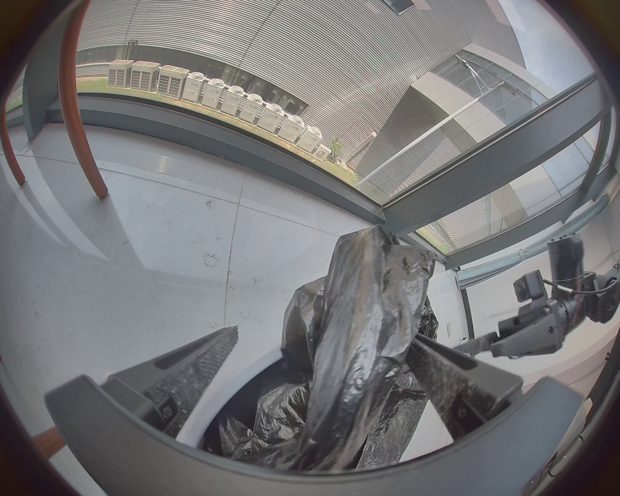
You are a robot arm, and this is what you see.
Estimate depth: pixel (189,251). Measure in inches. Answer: about 11.2in
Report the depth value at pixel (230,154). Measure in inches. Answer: about 15.8in
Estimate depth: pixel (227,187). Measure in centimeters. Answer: about 38.5cm
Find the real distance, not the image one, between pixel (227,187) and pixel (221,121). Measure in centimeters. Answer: about 21.2cm
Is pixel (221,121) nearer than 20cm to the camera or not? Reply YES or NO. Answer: NO
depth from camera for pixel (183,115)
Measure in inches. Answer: about 12.0in
